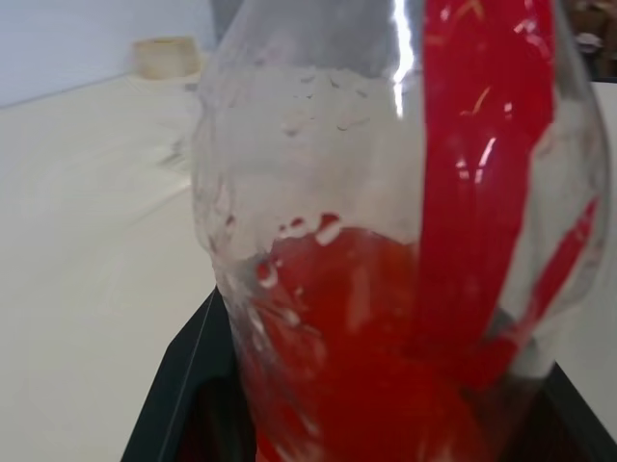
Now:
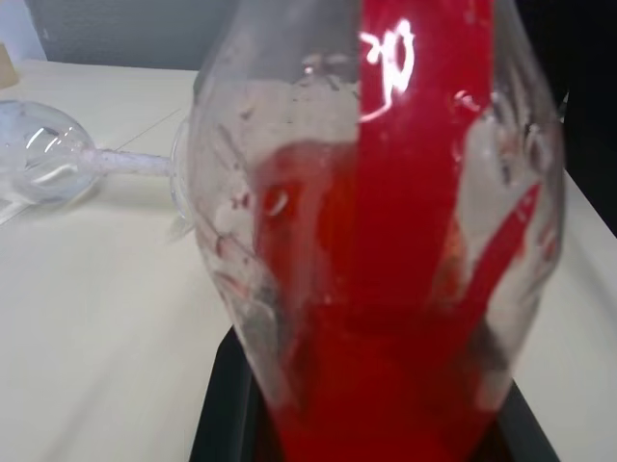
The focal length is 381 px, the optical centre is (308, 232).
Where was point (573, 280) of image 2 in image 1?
out of view
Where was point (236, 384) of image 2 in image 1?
on the gripper
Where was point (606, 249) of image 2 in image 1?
out of view
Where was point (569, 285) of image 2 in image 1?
out of view
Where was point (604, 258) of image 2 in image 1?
out of view
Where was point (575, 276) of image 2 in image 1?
out of view
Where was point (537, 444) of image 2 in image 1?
on the gripper
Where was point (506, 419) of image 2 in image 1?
on the gripper
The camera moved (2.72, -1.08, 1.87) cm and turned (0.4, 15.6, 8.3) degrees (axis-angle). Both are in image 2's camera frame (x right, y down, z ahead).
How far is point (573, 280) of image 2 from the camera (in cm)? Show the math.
Match in image 1: out of view, so can't triangulate
Depth ≈ 22.8 cm
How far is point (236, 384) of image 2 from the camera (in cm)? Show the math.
Match in image 1: it moves with the camera, so can't triangulate
Depth ≈ 6.1 cm
